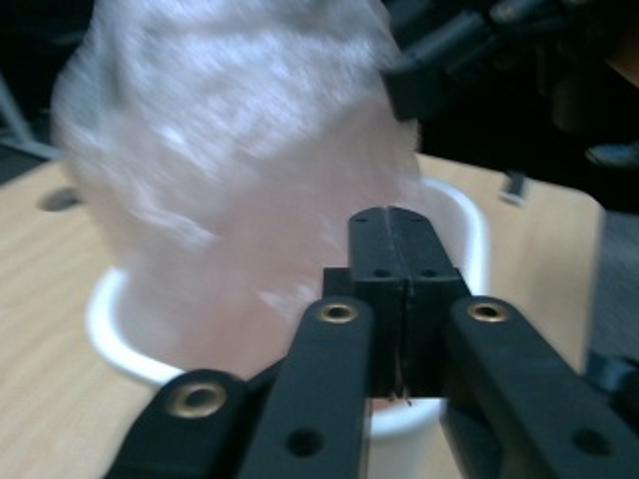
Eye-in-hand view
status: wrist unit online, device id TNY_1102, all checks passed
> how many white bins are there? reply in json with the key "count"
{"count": 1}
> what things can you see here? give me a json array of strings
["clear plastic bag", "white bin", "wooden table", "black robot gripper"]
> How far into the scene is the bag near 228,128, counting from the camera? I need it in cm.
17.0 cm
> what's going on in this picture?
a black robot gripper is in front of a white bin on a light wooden table, with a crinkly clear plastic bag in the bin.
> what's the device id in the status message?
it's TNY_1102
